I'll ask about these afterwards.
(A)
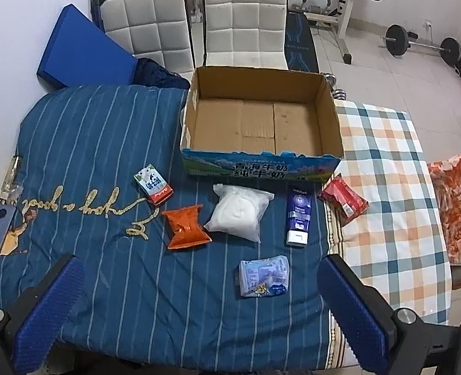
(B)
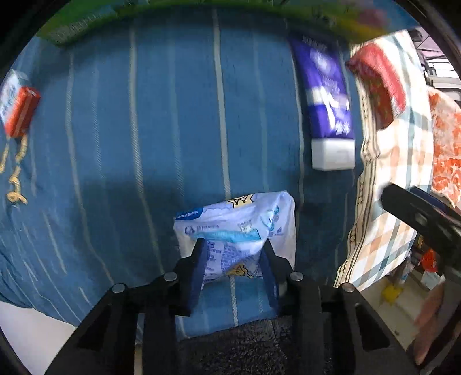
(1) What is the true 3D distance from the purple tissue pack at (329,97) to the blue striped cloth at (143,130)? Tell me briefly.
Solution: ~137 mm
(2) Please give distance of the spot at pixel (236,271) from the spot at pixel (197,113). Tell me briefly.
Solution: approx 106 mm
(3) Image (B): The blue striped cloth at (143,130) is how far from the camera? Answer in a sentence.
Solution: It's 94 mm away.
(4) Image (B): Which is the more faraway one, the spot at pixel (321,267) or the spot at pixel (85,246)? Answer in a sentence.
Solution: The spot at pixel (321,267) is further away.
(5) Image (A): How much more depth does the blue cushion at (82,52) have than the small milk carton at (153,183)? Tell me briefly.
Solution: 206 mm.
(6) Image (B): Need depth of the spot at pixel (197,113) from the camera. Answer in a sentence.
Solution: It's 99 mm away.
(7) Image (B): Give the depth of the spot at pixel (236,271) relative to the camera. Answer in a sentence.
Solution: It's roughly 110 mm from the lens.
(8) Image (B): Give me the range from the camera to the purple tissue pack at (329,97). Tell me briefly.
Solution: About 107 mm.
